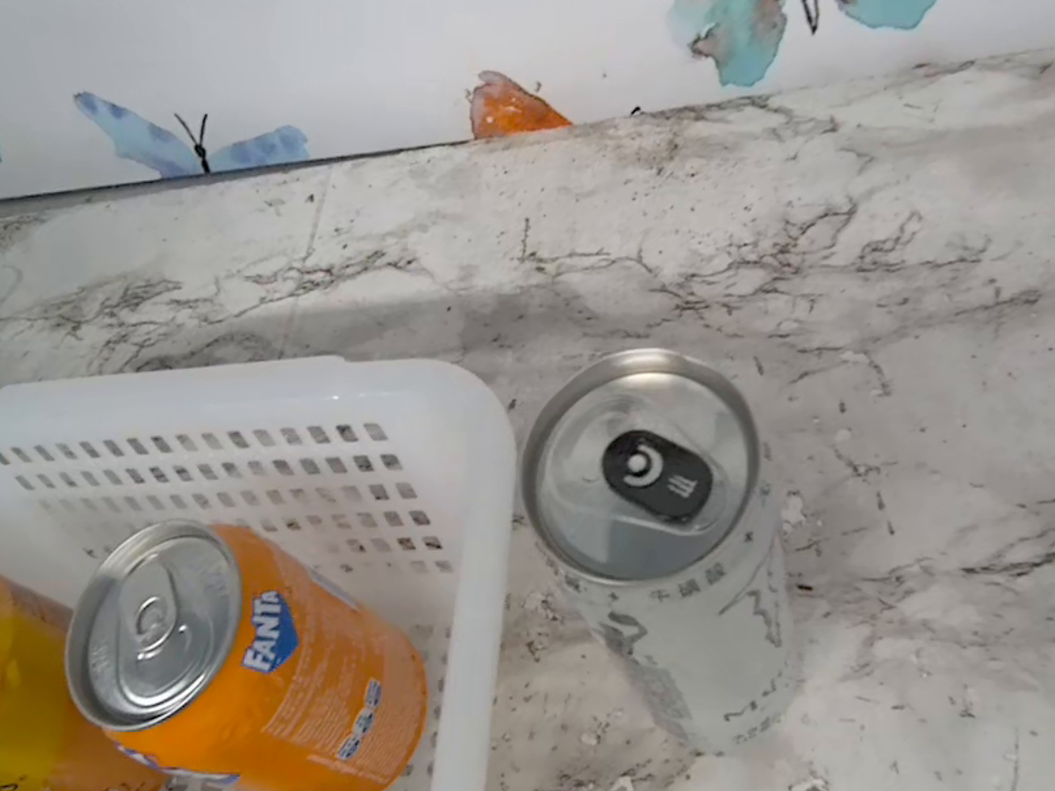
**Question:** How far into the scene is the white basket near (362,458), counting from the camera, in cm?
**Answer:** 29.7 cm

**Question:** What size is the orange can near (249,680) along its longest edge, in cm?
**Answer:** 11.6 cm

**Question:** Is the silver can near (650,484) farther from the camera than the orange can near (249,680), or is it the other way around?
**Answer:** The orange can

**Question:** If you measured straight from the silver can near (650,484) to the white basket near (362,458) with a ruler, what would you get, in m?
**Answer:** 0.137 m

